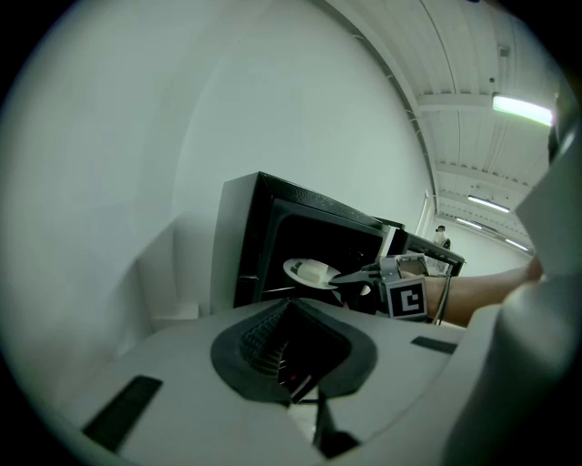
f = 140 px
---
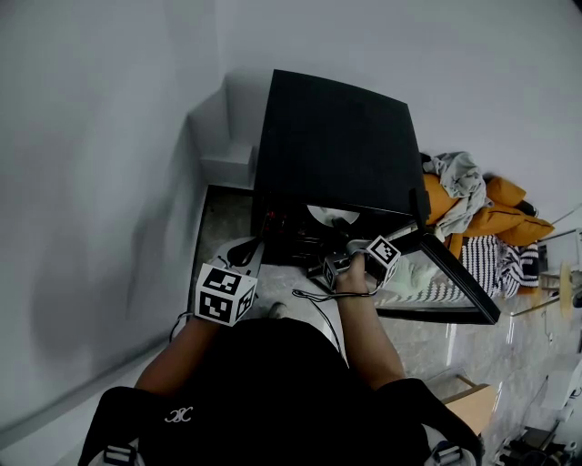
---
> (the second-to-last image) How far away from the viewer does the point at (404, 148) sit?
~110.2 cm
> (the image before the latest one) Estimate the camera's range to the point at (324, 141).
~67.4 cm
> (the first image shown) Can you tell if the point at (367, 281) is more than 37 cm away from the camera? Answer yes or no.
No
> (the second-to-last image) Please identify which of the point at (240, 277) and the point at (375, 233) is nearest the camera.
The point at (240, 277)
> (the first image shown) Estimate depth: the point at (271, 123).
~51.4 cm
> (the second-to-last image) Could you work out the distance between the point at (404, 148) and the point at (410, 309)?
~176.7 cm
